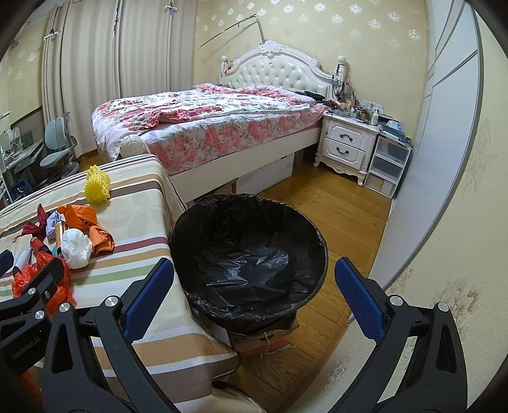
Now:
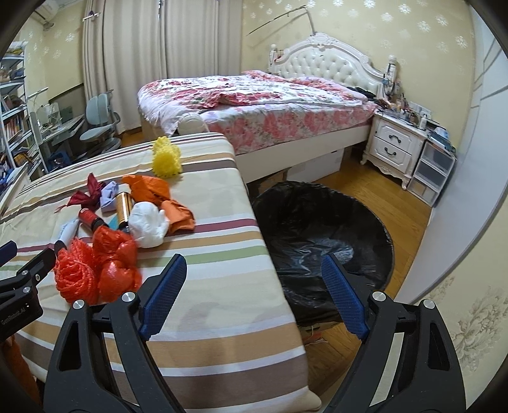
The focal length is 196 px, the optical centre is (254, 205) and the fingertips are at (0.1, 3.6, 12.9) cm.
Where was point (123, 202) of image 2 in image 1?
[61, 230]
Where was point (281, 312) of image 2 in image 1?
[181, 324]
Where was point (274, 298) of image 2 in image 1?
[174, 310]
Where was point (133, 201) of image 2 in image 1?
[67, 228]
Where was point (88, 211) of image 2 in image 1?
[36, 239]
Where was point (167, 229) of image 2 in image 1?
[91, 251]
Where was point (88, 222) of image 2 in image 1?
[36, 249]
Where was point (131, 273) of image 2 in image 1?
[64, 290]
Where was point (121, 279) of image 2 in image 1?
[55, 295]
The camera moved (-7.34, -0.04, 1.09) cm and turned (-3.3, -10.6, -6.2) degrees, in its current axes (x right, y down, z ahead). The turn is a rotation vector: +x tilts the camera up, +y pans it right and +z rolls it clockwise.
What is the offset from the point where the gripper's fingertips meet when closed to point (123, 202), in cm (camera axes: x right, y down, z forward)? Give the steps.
Same point in image 1: (61, 230)
Lens distortion: too large to triangulate
Depth by eye ≈ 20.3 cm
Right of the camera ≈ -16.2 cm
Down from the camera ≈ -0.3 cm
From the fingertips = (right, down, depth) - fingertips = (-16.2, -0.3, 20.3) - (0.1, 3.6, 12.9) = (-16.3, -3.9, 7.4) cm
Between the fingers? no
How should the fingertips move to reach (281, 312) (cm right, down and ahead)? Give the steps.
Same point in image 1: (181, 324)
Lens distortion: too large to triangulate
Depth by eye ≈ 15.2 cm
Right of the camera ≈ 2.4 cm
Down from the camera ≈ 9.4 cm
From the fingertips = (right, down, depth) - fingertips = (2.4, 9.4, 15.2) - (0.1, 3.6, 12.9) = (2.3, 5.8, 2.3) cm
Between the fingers? no
